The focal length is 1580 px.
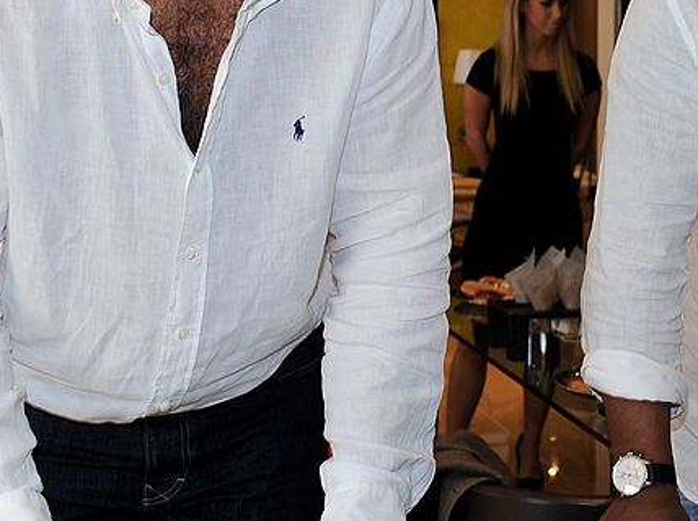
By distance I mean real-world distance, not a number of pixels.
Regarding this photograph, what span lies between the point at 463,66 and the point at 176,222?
827 cm

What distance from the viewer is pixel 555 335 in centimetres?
387

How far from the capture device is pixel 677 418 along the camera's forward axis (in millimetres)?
2145

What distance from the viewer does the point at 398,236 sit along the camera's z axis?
1822 millimetres

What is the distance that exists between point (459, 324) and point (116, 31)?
2826mm

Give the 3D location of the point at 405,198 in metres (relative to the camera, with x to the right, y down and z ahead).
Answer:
(0.06, -0.07, 1.82)

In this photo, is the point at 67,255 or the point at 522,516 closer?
the point at 67,255

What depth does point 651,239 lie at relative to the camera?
6.24ft

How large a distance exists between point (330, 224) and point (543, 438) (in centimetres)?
229

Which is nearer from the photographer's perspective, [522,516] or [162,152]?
[162,152]

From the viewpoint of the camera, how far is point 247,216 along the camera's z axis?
5.84 ft

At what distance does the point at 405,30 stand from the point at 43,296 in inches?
19.8

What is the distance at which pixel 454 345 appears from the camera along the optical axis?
609 centimetres

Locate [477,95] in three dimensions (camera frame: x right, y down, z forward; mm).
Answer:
(457, -589, 5622)

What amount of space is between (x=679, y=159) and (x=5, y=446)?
844 mm

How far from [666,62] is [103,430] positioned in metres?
0.80

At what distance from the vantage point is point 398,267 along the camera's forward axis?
5.96ft

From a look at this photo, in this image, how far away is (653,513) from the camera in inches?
72.4

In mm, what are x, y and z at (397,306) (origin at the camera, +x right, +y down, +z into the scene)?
(55, 52, 1812)

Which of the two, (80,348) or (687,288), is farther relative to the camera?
(687,288)

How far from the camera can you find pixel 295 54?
1.76 m
